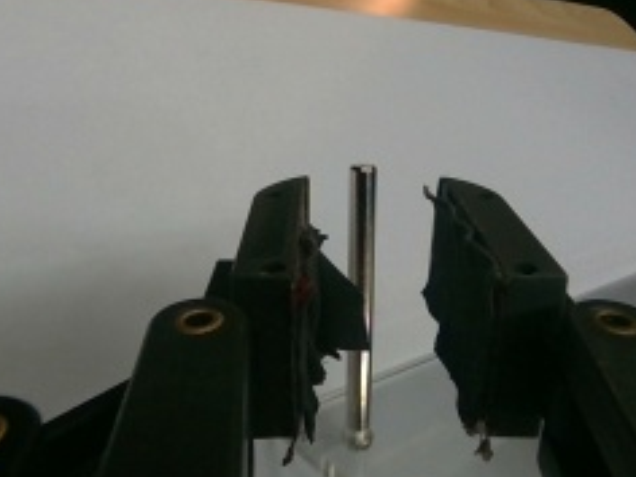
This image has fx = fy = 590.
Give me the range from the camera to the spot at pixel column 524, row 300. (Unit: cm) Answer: ~8 cm.
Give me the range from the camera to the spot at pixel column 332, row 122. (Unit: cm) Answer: ~23 cm.
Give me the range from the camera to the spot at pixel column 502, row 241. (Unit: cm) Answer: ~8 cm.
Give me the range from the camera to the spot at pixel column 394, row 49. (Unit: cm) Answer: ~29 cm.
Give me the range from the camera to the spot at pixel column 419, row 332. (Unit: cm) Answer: ~19 cm.
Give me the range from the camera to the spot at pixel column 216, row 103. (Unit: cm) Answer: ~21 cm.
